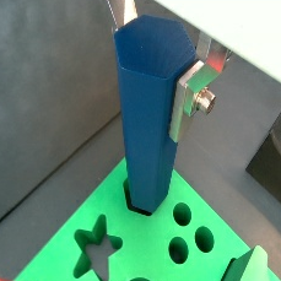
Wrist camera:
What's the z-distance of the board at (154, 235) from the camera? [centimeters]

21.7 centimeters

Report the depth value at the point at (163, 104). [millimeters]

116 millimeters

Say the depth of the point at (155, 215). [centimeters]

22.7 centimeters

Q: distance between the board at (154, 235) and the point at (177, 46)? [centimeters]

15.9 centimeters

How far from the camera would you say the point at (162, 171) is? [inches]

6.7 inches

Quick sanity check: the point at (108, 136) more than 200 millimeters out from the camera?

Yes

